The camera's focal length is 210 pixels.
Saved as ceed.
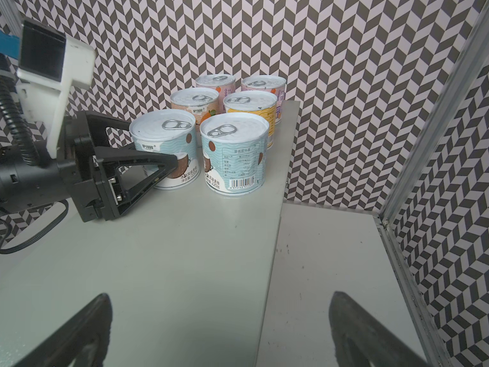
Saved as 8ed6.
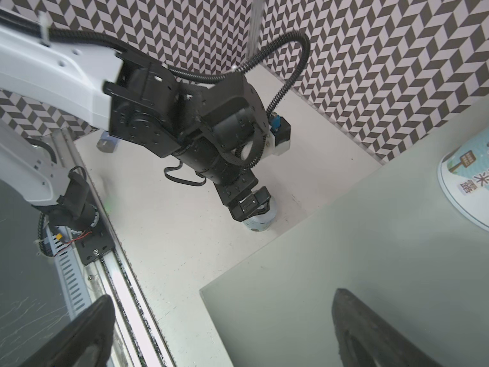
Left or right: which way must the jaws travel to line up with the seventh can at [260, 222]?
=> Right.
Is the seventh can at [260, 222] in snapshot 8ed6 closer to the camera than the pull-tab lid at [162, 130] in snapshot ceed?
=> No.
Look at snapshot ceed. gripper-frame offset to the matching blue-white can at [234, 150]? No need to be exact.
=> 0.02 m to the right, 0.02 m up, 0.14 m forward.
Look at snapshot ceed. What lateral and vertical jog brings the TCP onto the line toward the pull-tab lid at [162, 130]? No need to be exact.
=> 0.06 m to the left, 0.03 m up.
